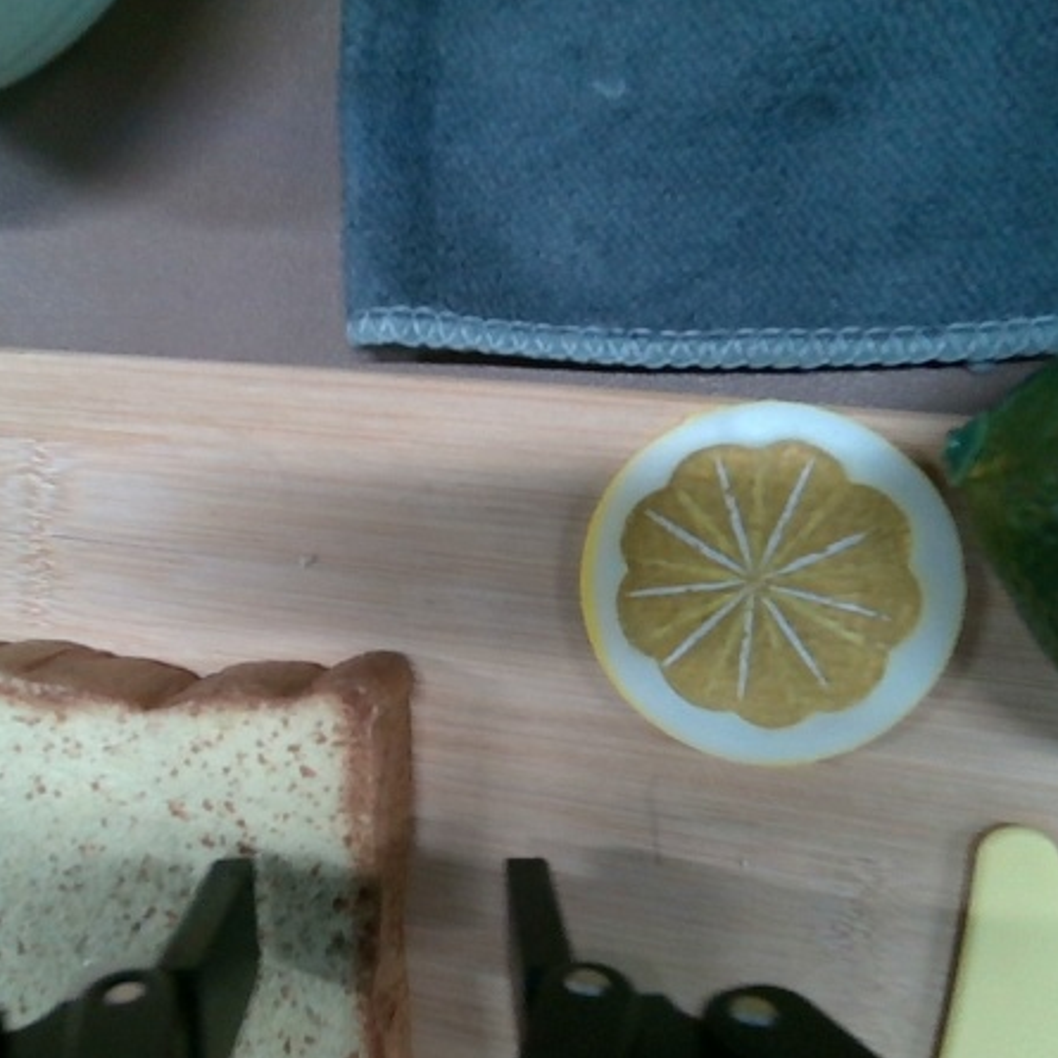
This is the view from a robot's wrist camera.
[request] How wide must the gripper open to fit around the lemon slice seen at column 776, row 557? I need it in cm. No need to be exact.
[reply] 6 cm
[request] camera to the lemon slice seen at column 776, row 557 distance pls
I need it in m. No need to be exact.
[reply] 0.15 m
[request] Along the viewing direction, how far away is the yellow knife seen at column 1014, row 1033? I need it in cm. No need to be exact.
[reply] 15 cm
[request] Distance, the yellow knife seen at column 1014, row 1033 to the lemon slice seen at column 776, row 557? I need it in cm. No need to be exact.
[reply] 9 cm
